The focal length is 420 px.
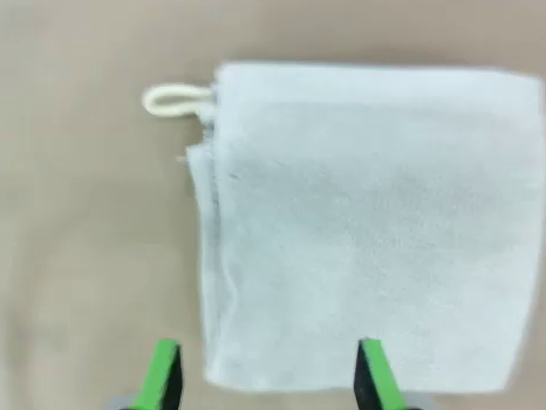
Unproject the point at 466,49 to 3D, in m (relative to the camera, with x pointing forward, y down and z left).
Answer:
(0.205, -0.085, -0.105)

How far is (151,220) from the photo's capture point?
0.24 metres

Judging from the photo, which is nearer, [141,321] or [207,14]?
[207,14]

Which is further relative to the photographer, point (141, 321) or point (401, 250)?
point (141, 321)

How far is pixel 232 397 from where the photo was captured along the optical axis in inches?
10.09

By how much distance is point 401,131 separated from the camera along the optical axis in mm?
192

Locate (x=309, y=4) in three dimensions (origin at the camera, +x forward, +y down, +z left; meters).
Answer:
(0.210, -0.107, -0.020)

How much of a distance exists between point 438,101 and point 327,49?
6.4 cm

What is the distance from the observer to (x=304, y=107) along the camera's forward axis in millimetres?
196

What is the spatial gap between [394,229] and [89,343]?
210 millimetres

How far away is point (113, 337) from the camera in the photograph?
0.26 metres

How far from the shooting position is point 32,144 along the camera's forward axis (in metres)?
0.24

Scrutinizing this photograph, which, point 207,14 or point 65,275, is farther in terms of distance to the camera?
point 65,275

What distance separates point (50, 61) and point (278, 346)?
21.7 cm

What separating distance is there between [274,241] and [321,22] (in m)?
0.12

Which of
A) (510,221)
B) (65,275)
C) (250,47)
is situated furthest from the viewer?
(65,275)

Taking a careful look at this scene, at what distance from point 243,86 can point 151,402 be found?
5.77 inches

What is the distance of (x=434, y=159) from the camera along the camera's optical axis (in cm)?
19.2

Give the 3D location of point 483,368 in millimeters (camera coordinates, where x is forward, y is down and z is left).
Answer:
(219, 95, -126)

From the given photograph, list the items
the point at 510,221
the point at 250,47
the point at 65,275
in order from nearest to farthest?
the point at 510,221 → the point at 250,47 → the point at 65,275

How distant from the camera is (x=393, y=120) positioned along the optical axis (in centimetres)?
19.3

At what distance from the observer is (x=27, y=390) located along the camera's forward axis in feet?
0.91

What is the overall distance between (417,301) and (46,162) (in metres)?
0.23
